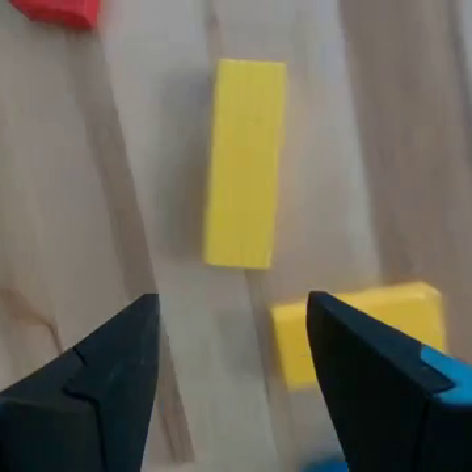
Q: How long would the yellow block at column 249, row 100 be if I held it up to a ruler?
A: 7.1 cm
Q: How far away from the viewer does the yellow block at column 249, row 100 sit?
A: 14.6 cm
Q: will need to grip the yellow block at column 249, row 100, how wide is it
A: 2.3 cm
